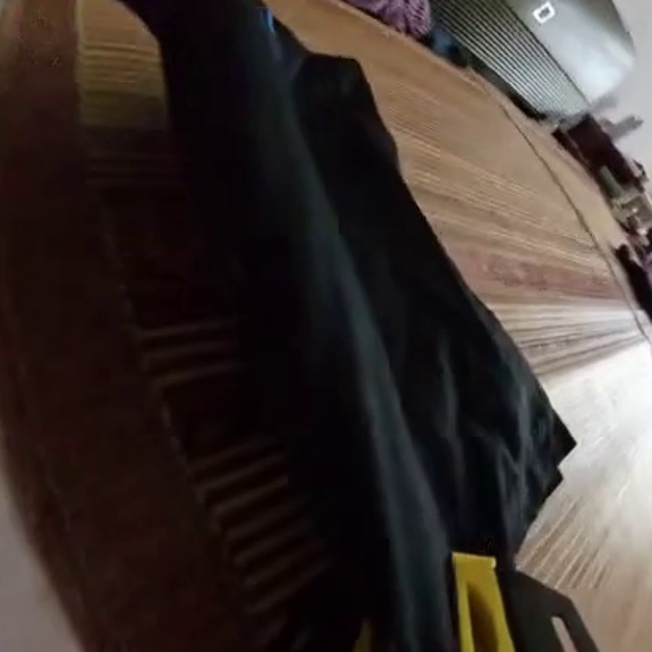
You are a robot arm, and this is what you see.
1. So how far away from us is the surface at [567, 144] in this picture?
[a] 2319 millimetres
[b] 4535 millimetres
a
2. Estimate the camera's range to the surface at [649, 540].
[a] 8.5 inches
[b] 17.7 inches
b
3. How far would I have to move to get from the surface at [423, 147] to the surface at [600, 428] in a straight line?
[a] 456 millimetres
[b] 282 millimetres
a
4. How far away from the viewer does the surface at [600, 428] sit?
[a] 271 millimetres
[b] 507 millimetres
b
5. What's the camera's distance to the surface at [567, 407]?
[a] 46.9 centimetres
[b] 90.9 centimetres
a
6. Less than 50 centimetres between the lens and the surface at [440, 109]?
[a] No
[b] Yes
a
